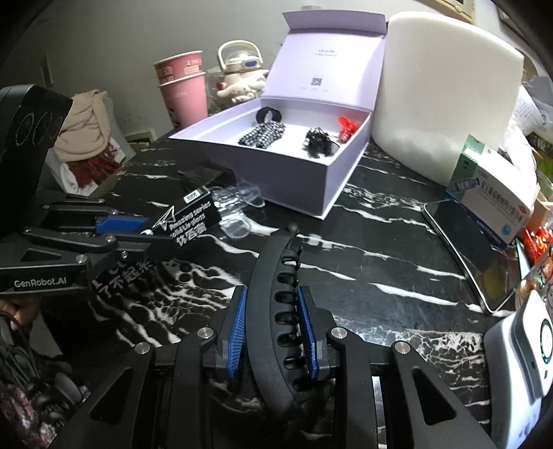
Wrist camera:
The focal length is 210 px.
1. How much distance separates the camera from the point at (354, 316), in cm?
13.4 centimetres.
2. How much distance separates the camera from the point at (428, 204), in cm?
19.5 centimetres.
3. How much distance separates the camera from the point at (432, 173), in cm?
23.4 centimetres.
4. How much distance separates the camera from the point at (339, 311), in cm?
13.8 centimetres.
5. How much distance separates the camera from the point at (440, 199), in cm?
21.2 centimetres.
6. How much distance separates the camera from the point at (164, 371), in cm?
6.2 centimetres.
